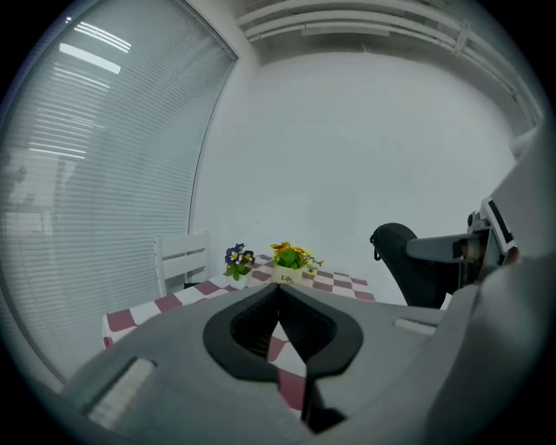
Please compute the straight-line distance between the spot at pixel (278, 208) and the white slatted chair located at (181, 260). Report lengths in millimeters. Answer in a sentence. The straight-line distance between the spot at pixel (278, 208) and the white slatted chair located at (181, 260) is 664 millimeters.
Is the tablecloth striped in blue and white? No, the tablecloth has a dark red and white checked pattern.
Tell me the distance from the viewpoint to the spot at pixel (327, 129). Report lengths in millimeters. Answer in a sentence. The estimated depth of the spot at pixel (327, 129) from the camera is 685 millimeters.
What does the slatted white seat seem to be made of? Painted wood
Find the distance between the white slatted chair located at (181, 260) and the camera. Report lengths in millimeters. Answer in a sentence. As far as I can tell, the white slatted chair located at (181, 260) is 652 millimeters from the camera.
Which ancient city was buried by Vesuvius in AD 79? Pompeii
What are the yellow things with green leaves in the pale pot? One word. Flowers
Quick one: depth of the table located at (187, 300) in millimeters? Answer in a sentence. Looking through the camera, the table located at (187, 300) is about 295 millimeters away.
